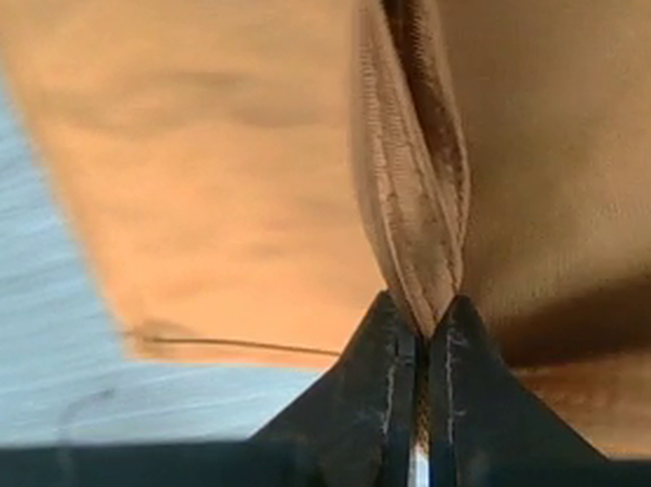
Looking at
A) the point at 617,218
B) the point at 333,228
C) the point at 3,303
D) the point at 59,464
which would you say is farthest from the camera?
the point at 3,303

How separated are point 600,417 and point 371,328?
0.490 feet

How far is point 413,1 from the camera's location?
7.92 inches

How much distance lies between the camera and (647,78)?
0.20 m

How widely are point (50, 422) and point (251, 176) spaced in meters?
0.18

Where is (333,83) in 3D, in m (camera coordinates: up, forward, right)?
(0.041, 0.233, 0.002)

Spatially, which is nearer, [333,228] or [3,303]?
[333,228]

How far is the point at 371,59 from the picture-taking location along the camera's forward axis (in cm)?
21.7

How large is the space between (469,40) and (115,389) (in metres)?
0.22

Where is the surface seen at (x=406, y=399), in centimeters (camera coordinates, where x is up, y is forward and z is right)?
(-1.7, 9.9, 0.9)

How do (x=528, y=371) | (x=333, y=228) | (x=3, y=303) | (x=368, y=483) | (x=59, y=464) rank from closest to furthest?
1. (x=59, y=464)
2. (x=368, y=483)
3. (x=528, y=371)
4. (x=333, y=228)
5. (x=3, y=303)

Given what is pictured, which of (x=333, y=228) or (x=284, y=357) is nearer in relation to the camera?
(x=333, y=228)

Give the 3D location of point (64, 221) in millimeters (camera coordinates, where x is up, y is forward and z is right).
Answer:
(7, 303, -82)

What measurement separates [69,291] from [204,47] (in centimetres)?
12.3

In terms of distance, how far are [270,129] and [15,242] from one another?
0.11 metres

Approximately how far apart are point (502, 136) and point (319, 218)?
0.07 metres

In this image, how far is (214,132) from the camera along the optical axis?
258mm

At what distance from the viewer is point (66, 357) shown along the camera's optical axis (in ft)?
1.17

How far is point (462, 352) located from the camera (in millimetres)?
111

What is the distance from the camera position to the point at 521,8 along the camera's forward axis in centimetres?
19.4

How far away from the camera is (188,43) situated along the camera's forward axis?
0.24 m

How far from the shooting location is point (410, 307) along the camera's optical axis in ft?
0.44

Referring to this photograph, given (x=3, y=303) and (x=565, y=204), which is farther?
(x=3, y=303)
